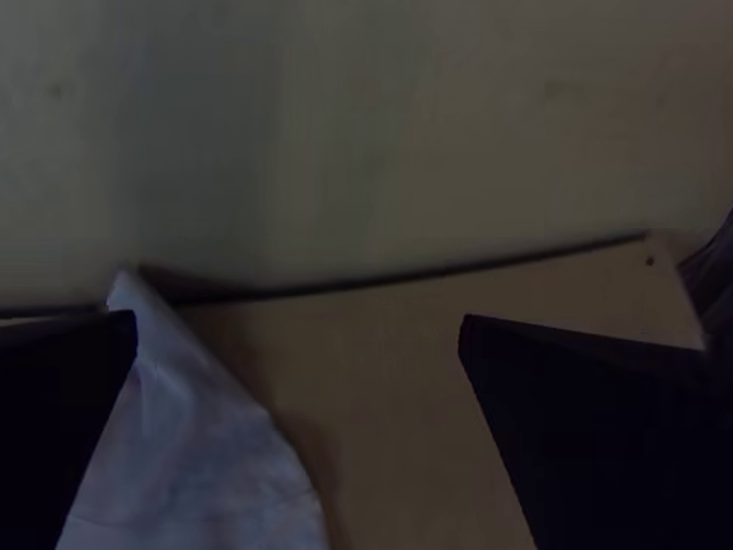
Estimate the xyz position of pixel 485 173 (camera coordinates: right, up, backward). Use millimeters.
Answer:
(72, 59, -300)

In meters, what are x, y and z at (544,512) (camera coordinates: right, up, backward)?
(0.032, -0.042, -0.080)

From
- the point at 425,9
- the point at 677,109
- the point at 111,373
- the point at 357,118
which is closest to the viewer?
the point at 111,373

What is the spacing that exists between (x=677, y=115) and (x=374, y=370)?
0.255m

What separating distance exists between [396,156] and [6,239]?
26.7 centimetres

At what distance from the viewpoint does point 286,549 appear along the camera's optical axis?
0.259m

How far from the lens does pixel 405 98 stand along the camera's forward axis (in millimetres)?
248

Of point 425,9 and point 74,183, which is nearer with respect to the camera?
point 425,9

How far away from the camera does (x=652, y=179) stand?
12.96 inches

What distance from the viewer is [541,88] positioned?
251 millimetres

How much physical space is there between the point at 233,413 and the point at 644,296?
293 mm

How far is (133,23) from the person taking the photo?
0.623 feet

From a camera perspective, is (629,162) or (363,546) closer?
(363,546)

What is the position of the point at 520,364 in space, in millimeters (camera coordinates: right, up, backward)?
(27, -16, -88)

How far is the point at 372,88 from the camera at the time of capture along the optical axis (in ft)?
0.785

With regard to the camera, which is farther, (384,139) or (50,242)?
(50,242)

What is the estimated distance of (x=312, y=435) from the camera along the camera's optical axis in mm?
305

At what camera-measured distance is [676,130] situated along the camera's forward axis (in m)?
0.291

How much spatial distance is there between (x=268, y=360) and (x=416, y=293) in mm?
108

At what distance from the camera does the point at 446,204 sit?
0.319m

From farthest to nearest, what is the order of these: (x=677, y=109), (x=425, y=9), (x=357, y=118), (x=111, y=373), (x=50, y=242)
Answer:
(x=50, y=242)
(x=677, y=109)
(x=357, y=118)
(x=425, y=9)
(x=111, y=373)

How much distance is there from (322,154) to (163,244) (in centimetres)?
12.4

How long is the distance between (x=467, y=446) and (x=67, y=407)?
0.865ft
